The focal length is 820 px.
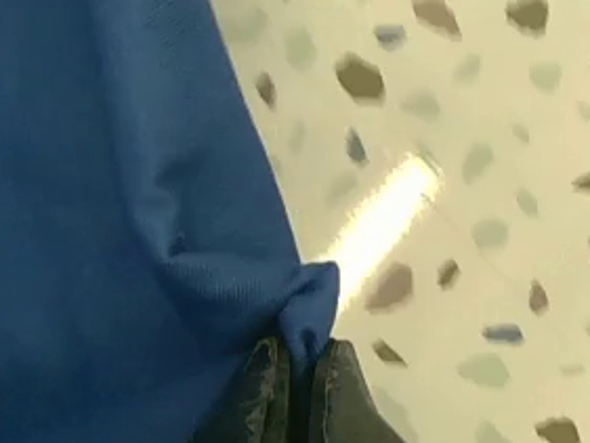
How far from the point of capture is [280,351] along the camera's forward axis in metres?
0.137

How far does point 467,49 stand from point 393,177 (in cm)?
5.8

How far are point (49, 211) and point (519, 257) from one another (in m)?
0.165

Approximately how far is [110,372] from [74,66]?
87 mm

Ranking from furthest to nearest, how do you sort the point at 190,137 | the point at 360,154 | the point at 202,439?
the point at 360,154, the point at 190,137, the point at 202,439

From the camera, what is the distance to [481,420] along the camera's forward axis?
11.34 inches

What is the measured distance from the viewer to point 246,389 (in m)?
0.118

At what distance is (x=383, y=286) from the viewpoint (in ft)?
0.923

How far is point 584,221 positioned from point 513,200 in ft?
0.107

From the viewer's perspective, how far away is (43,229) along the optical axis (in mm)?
239

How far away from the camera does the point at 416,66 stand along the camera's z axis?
293mm

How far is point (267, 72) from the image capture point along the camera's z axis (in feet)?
0.906

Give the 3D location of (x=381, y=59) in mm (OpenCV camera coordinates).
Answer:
(31, -57, 289)

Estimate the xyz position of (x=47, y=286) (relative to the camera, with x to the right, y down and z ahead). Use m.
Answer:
(-0.069, 0.018, 0.237)

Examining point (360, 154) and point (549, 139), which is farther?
point (549, 139)

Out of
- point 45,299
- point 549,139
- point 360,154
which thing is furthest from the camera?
point 549,139

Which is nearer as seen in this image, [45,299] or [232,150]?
[232,150]

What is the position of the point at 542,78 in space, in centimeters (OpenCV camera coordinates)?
(9.6, -5.5, 30.9)

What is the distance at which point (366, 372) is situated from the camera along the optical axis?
0.277 metres

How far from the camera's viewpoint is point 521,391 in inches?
11.57

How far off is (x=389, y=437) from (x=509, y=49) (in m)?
0.238

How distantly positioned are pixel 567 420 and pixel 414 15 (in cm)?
16.0

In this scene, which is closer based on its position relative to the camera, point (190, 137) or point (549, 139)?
point (190, 137)
